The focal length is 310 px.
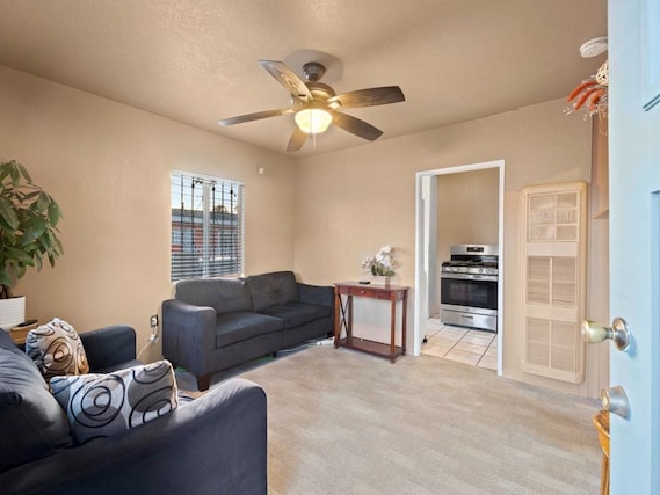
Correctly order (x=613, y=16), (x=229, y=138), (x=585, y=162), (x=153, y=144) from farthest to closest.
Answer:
1. (x=229, y=138)
2. (x=153, y=144)
3. (x=585, y=162)
4. (x=613, y=16)

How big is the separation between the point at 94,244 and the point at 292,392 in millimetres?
2204

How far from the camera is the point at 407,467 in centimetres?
182

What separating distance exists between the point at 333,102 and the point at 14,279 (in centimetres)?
269

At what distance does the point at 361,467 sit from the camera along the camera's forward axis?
1.82 metres

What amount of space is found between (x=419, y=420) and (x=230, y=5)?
2933 millimetres

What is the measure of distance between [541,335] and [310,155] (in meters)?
3.59

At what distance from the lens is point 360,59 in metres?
2.21

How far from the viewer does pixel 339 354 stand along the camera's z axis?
3704mm

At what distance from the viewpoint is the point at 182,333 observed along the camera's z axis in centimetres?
297

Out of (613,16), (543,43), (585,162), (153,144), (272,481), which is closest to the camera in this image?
(613,16)

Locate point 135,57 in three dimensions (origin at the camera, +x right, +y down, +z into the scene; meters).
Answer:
(-1.38, -1.34, 2.20)

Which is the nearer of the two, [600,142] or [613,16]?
[613,16]

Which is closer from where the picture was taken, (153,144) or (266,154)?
(153,144)

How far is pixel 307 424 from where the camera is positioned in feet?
7.33

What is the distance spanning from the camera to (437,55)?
216 centimetres

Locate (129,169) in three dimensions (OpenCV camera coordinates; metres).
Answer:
(-1.95, -0.75, 3.03)

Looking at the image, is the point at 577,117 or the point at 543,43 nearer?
the point at 543,43

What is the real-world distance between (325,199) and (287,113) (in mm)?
2343

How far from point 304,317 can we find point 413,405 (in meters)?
1.65

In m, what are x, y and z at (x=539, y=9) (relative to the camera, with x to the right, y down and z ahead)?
(1.16, -1.31, 1.74)

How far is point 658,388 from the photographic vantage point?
21.5 inches

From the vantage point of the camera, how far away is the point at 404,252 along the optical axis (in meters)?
3.80
